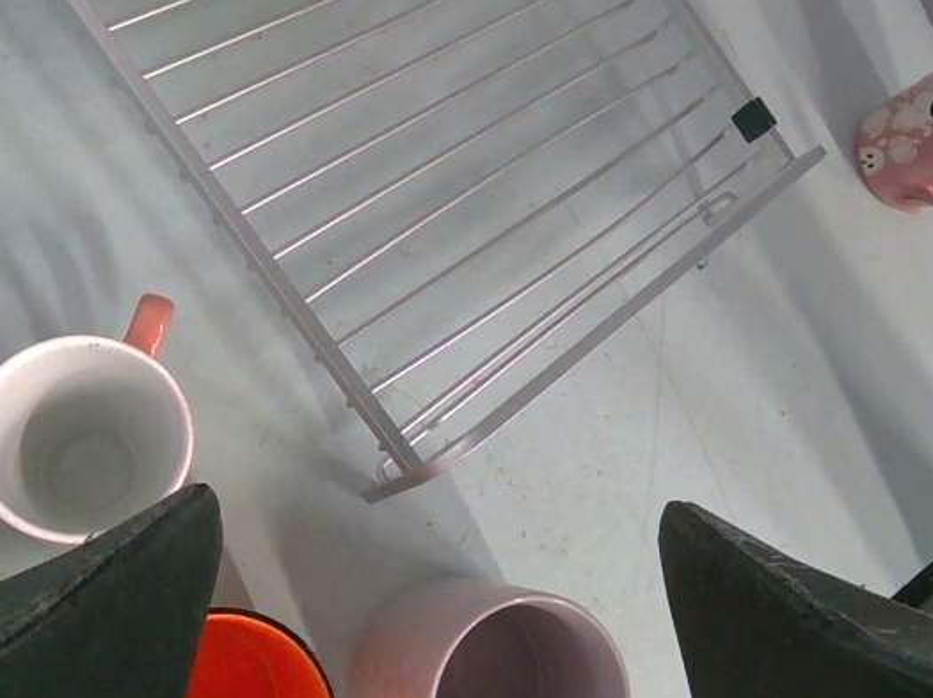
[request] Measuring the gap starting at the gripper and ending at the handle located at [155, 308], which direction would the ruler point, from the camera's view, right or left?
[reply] Left.
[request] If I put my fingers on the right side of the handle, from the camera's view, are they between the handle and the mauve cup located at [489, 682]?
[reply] Yes.
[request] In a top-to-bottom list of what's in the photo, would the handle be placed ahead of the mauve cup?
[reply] Yes.
